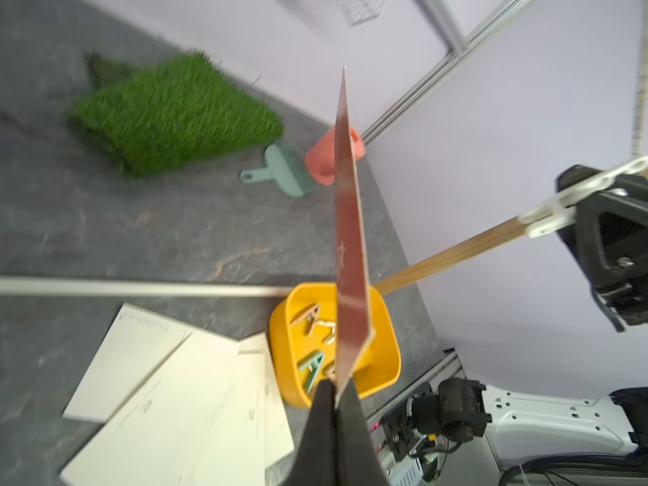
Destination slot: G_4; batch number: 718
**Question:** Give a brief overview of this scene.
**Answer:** A black gripper holds a thin reddish sheet above a grey floor beside pale walls. Below are a yellow container with small clips in it, some flat pale boards and a green grassy mat. Parts of robotic equipment are visible on the right.

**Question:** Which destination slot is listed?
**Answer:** G_4

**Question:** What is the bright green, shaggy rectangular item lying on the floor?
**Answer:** A piece of artificial turf

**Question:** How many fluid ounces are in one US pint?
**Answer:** There are 16 US fluid ounces in one US pint.

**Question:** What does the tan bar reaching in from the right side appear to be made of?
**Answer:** It appears to be made of wood.

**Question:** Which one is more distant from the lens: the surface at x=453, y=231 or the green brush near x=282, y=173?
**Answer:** surface at x=453, y=231

